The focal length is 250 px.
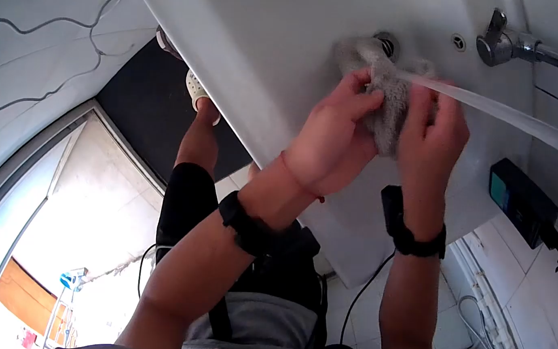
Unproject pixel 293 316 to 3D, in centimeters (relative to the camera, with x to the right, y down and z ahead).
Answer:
(2.4, 26.0, 40.1)

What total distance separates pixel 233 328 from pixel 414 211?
32.0cm

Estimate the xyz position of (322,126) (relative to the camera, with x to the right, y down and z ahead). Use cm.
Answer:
(3.6, -4.0, 20.3)

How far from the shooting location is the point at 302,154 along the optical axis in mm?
215

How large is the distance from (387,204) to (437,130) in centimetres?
13.3

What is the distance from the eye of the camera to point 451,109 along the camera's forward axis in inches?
7.39

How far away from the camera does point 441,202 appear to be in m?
0.230

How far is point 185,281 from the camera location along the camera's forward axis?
0.233 m

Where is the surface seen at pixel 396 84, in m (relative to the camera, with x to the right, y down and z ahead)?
(0.114, -0.091, 0.214)

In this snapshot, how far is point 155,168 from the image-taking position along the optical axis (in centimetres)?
128.6

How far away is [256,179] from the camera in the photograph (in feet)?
0.779

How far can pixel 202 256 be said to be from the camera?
0.235m

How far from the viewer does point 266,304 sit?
1.314ft

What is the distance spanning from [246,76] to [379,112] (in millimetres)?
147

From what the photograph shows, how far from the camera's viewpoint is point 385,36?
14.14 inches
